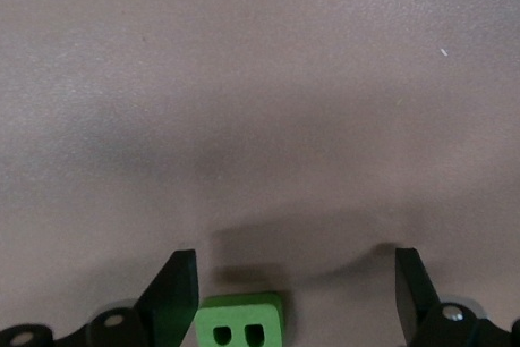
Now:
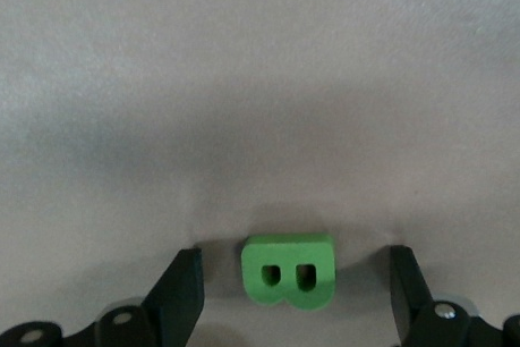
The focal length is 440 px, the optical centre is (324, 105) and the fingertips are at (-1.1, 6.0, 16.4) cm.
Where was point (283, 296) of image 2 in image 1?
out of view
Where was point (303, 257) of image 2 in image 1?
[250, 319]
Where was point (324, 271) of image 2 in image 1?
[271, 330]
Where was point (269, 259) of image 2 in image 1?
[219, 321]
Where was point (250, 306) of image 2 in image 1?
out of view
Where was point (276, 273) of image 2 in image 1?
[227, 334]
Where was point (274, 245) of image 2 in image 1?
[224, 308]
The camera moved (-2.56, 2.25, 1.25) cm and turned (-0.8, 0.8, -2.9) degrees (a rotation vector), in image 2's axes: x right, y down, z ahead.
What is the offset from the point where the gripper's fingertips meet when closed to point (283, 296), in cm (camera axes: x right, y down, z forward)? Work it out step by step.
Same point in image 1: out of view, so can't triangulate
Estimated depth ≈ 14.7 cm
Right of the camera = (x - centre x) × depth / focal length = (283 - 324) × 14.7 / 440 = -1.4 cm
Down from the camera = (y - centre y) × depth / focal length = (296 - 105) × 14.7 / 440 = 6.4 cm
Offset = (right, down, depth) - fingertips = (-1.4, 6.4, 14.7) - (-1.1, 6.0, 16.4) = (-0.3, 0.4, -1.7) cm
Between the fingers? yes
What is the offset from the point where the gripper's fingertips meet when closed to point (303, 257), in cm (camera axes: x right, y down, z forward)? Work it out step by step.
Same point in image 1: (250, 319)
Lens distortion: small
With the camera's turn undone = (250, 319) rotated by (0.8, -0.8, 2.9) degrees = (234, 308)
Shift in x = 234 - 303 = -69 px
Pixels from centre = 234 - 324 = -90 px
Depth = (focal length × move right - pixels from centre × move ahead) / shift = (440 × (-2.56) - (-90) × 1.25) / (-69) = (-1126.4 - (-112.5)) / (-69) = -1013.9 / (-69) = 14.7 cm
Right of the camera = (x - centre x) × depth / focal length = (303 - 324) × 14.7 / 440 = -0.7 cm
Down from the camera = (y - centre y) × depth / focal length = (257 - 105) × 14.7 / 440 = 5.1 cm
Offset = (right, down, depth) - fingertips = (-0.7, 5.1, 14.7) - (-1.1, 6.0, 16.4) = (0.4, -0.9, -1.7) cm
Between the fingers? yes
